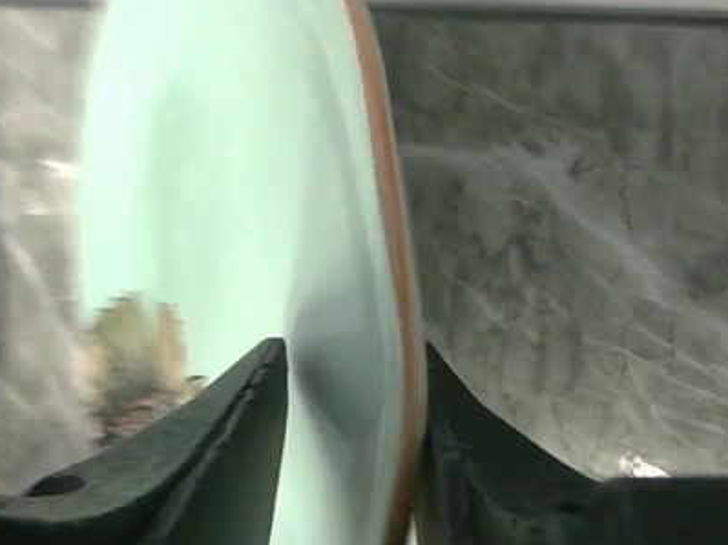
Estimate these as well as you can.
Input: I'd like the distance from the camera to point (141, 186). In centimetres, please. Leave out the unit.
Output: 21.0
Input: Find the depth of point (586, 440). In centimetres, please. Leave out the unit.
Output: 16.6
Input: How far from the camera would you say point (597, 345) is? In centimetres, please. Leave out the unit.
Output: 16.2
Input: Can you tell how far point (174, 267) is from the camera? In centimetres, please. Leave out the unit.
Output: 20.2
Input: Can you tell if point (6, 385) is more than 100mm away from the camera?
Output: yes
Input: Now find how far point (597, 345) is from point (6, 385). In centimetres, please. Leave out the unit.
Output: 26.7
